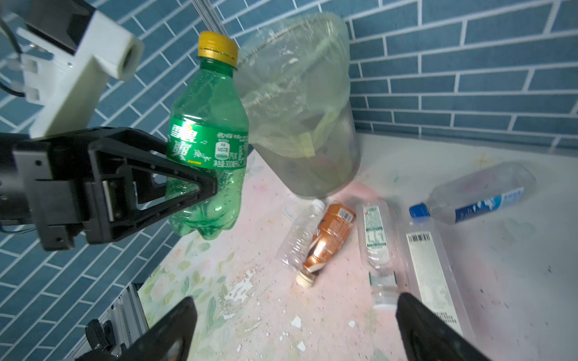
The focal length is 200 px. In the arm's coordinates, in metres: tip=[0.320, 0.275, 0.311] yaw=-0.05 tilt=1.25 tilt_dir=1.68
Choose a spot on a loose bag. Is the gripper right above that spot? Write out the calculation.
Loose bag: pixel (281, 93)
Spot straight below the gripper: below the image
Error right in the image ≈ -0.018 m
Error up in the image ≈ 0.242 m
Image right, in the arm's axes = (cos(yaw), sin(yaw)) = (cos(-0.05), sin(-0.05)) = (0.999, -0.050)
Image up, in the arm's axes = (-sin(yaw), cos(yaw)) = (0.050, 0.999)
Move = error right · image right + error up · image up = -0.018 · (0.999, -0.050) + 0.242 · (0.050, 0.999) = (-0.006, 0.243) m
Target = tip + move = (0.320, 0.275) + (-0.006, 0.243) = (0.314, 0.518) m
Distance to move = √((-0.006)² + 0.243²) = 0.243 m
Lined up (within 0.02 m)? 0.243 ≥ 0.02, so no
